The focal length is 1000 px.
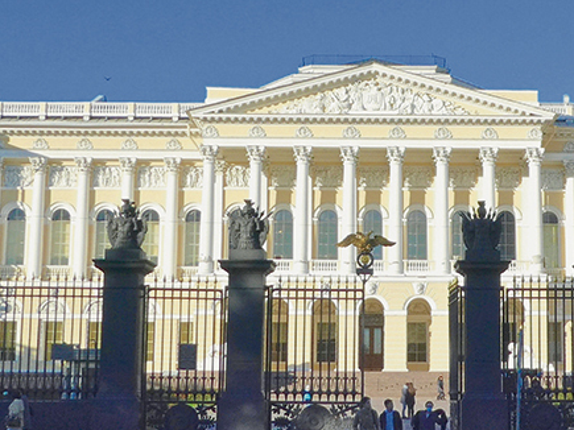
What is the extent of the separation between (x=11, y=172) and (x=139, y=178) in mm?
6788

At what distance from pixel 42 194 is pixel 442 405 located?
28477 mm

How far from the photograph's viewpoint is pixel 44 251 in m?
55.4

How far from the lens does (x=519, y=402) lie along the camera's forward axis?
1776 cm

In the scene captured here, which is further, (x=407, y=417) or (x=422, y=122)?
(x=422, y=122)

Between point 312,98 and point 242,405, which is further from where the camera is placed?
point 312,98

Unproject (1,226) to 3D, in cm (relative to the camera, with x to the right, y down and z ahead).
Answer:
(-1506, 65, 5579)

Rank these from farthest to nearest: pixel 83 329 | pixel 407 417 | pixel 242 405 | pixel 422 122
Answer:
pixel 422 122, pixel 83 329, pixel 407 417, pixel 242 405

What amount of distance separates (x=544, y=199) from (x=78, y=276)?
24.9m

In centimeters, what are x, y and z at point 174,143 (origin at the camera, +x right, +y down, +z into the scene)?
(-593, -385, 5539)

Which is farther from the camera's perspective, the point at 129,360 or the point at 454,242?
the point at 454,242

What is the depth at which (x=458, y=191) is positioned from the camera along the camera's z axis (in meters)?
53.6

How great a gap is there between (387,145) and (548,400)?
106 ft

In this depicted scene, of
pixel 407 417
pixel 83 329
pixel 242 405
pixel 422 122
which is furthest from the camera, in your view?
pixel 422 122

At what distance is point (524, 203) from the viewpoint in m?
51.5

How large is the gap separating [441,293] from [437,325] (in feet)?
5.24

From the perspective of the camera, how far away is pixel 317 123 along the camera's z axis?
52.0 meters

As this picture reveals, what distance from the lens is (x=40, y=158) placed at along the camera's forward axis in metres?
55.8

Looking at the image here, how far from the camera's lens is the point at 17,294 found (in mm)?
22153

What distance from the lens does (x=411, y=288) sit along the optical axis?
163ft

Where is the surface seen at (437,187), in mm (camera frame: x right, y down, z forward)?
(7798, -1407, 51364)

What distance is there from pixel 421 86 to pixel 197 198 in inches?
537

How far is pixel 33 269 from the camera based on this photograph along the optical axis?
54.9 meters
